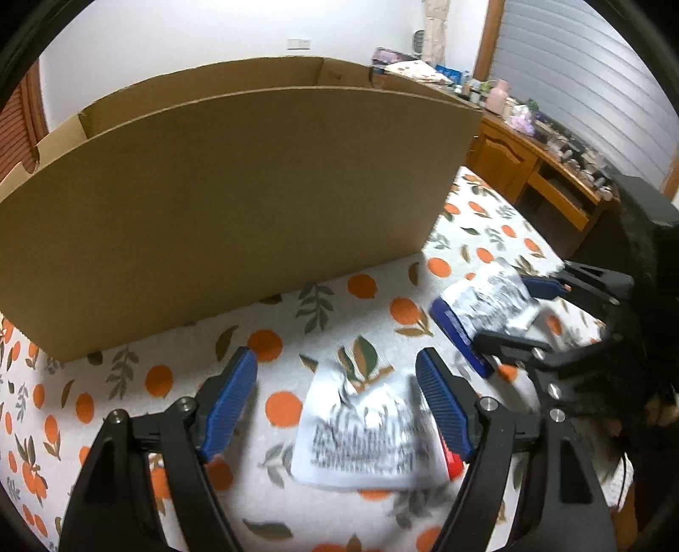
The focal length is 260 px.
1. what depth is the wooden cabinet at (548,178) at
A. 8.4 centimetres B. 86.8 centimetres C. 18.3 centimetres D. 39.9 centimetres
B.
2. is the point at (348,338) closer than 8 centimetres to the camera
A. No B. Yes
A.
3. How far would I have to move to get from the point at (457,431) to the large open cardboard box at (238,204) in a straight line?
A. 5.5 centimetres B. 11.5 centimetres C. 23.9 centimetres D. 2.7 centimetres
B.
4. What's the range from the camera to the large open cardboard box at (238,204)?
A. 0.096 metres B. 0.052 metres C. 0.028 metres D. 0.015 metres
A.
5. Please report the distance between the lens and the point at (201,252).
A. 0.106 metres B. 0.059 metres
A.
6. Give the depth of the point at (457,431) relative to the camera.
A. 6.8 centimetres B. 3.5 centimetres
A.
